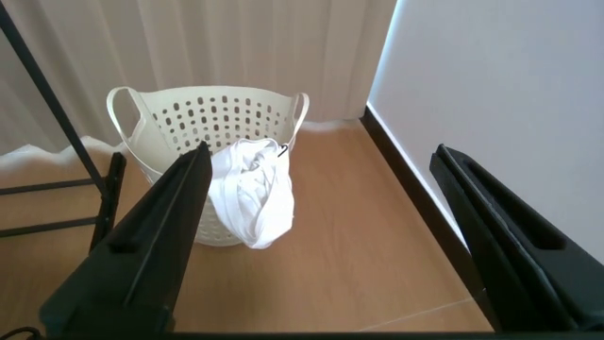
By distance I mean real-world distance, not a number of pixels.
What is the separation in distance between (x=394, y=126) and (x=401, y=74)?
188 mm

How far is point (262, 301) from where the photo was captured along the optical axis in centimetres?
74.4

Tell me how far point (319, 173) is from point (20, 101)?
0.93m

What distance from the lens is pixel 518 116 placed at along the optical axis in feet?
2.16

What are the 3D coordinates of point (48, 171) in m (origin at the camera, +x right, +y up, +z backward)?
(-0.819, -0.005, -0.984)

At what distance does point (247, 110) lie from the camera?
0.89m

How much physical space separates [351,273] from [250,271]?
0.877 ft

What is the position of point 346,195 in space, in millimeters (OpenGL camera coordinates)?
(154, -86, -1006)

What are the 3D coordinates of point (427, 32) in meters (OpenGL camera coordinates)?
(0.378, 0.407, -0.901)

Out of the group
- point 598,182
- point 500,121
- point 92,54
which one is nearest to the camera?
point 598,182

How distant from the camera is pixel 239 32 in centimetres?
91.3

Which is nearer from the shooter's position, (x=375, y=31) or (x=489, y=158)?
(x=489, y=158)

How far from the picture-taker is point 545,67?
0.59 metres

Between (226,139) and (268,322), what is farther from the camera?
(226,139)

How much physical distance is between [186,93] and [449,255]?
2.884ft

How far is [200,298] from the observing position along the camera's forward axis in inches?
29.11

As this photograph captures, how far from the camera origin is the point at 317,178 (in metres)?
1.05

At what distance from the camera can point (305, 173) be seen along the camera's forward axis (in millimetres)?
1064

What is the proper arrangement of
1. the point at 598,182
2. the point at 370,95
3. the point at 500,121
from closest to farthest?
the point at 598,182
the point at 500,121
the point at 370,95

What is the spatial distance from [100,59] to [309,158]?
2.363ft

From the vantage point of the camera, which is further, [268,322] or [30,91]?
[30,91]

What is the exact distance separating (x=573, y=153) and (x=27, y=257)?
4.134 feet

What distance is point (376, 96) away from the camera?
123.9 cm
